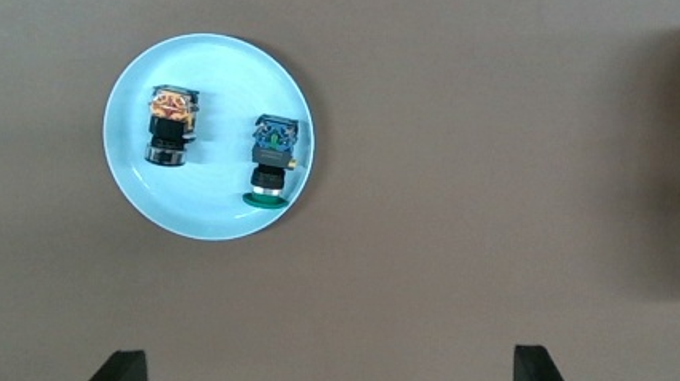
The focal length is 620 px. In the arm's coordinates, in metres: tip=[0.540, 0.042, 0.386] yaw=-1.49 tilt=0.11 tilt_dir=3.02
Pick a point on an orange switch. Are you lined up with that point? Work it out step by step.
Orange switch: pixel (173, 126)
Spot straight below the gripper: (371, 109)
Error right in the image ≈ -0.168 m
Error up in the image ≈ -0.006 m
Image right, in the arm's axes = (cos(yaw), sin(yaw)) = (cos(-1.49), sin(-1.49)) = (0.081, -0.997)
Image up, in the arm's axes = (-sin(yaw), cos(yaw)) = (0.997, 0.081)
Move = error right × image right + error up × image up = -0.168 × (0.081, -0.997) + (-0.006) × (0.997, 0.081) = (-0.020, 0.167) m
Goal = tip + move = (0.540, 0.042) + (-0.020, 0.167) = (0.520, 0.209) m
Distance to move = √((-0.020)² + 0.167²) = 0.168 m
Lined up (within 0.02 m)? 0.168 ≥ 0.02, so no
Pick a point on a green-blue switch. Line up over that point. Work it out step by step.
Green-blue switch: pixel (275, 160)
Spot straight below the gripper: (371, 109)
Error right in the image ≈ -0.082 m
Error up in the image ≈ -0.037 m
Image right, in the arm's axes = (cos(yaw), sin(yaw)) = (cos(-1.49), sin(-1.49)) = (0.081, -0.997)
Image up, in the arm's axes = (-sin(yaw), cos(yaw)) = (0.997, 0.081)
Move = error right × image right + error up × image up = -0.082 × (0.081, -0.997) + (-0.037) × (0.997, 0.081) = (-0.044, 0.079) m
Goal = tip + move = (0.540, 0.042) + (-0.044, 0.079) = (0.496, 0.121) m
Distance to move = √((-0.044)² + 0.079²) = 0.090 m
Already lined up (within 0.02 m)? 0.090 ≥ 0.02, so no
